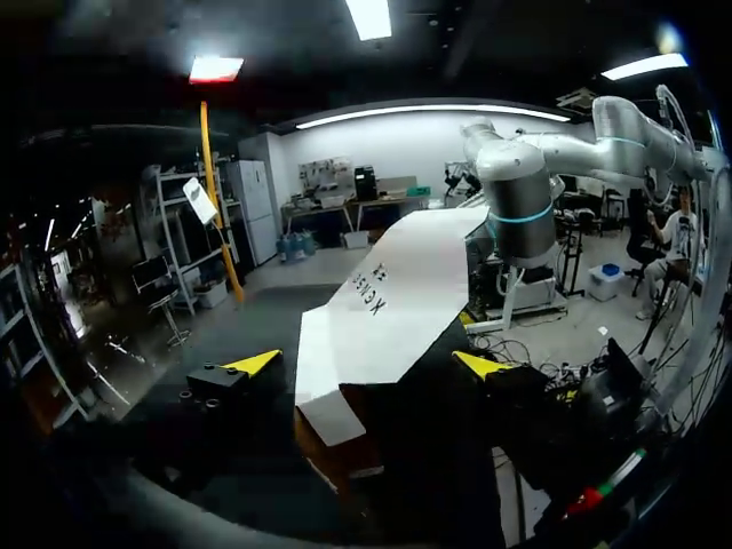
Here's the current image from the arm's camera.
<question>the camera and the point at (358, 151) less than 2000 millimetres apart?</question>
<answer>No.</answer>
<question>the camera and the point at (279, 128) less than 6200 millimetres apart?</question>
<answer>Yes.</answer>
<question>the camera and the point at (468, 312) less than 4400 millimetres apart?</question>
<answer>Yes.</answer>
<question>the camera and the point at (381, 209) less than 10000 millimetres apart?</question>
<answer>Yes.</answer>
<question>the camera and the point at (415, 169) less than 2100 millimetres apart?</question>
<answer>No.</answer>
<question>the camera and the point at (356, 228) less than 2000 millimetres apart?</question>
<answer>No.</answer>
